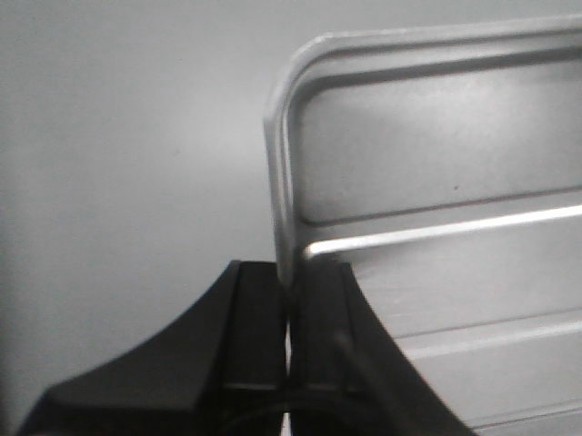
the surface at 536,398 observed depth - 17.3 centimetres
the surface at 109,411 depth (from camera) - 5.4 centimetres
the surface at 447,40 depth - 11.9 centimetres
depth reading for the surface at 559,273 - 15.4 centimetres
camera-to-surface at 258,348 distance - 8.3 centimetres
the surface at 567,121 depth estimate - 14.3 centimetres
the surface at 475,141 z distance from camera - 13.9 centimetres
